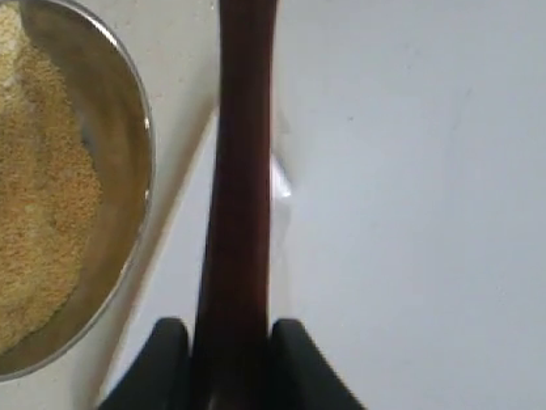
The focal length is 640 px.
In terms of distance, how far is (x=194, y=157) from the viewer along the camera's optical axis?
1.431 ft

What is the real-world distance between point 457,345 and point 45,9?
48.2cm

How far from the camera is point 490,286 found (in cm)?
54.8

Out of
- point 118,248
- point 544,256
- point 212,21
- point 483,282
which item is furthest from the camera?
point 483,282

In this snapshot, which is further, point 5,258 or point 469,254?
point 469,254

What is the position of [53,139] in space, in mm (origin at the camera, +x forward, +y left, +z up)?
(270, 94, 28)

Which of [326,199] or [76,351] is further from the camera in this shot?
[326,199]

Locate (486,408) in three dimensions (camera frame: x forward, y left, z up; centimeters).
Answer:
(61.3, -19.4, -18.6)

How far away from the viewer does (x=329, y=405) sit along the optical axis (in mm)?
87

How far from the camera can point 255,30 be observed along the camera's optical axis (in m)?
0.107

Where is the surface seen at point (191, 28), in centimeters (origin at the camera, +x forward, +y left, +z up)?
(41.3, 5.2, 11.4)

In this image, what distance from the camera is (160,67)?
0.388 metres

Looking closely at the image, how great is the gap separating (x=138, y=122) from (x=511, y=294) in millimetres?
382

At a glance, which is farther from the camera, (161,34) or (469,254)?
(469,254)

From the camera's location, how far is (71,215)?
278 mm

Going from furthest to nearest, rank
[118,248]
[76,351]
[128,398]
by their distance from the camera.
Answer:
[76,351] > [118,248] > [128,398]

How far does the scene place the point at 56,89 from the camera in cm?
26.5

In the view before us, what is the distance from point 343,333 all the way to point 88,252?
0.413 meters

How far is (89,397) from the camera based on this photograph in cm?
38.0

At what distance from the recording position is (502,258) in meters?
0.531

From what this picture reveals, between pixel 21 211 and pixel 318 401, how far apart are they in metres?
0.197

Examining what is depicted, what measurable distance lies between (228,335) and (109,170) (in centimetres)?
19.4

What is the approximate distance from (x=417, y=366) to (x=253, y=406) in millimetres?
554
